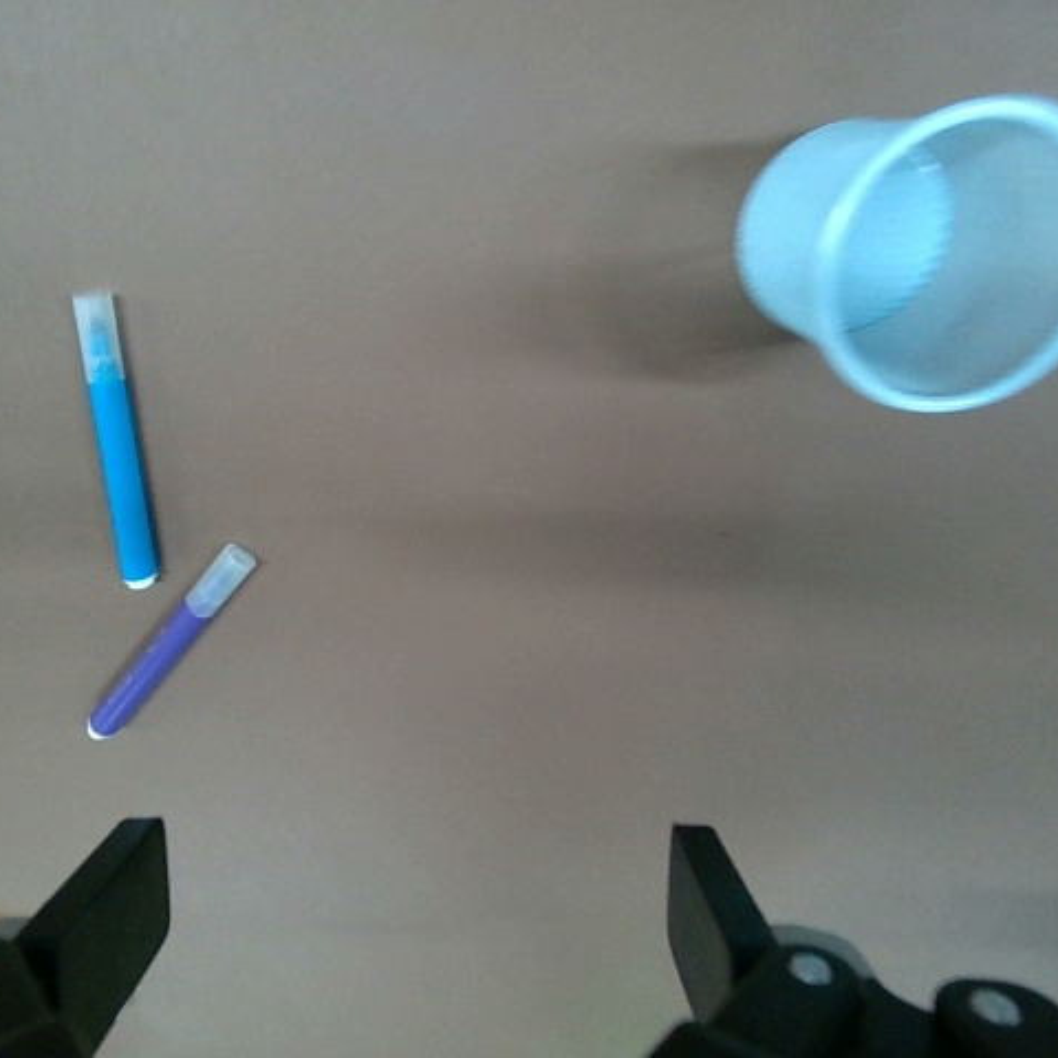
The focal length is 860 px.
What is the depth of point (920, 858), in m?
0.475
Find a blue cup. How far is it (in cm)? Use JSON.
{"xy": [946, 247], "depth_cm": 33.1}
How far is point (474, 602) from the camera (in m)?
0.409
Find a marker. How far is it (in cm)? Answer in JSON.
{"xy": [236, 563], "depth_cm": 39.2}
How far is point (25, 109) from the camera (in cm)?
32.2
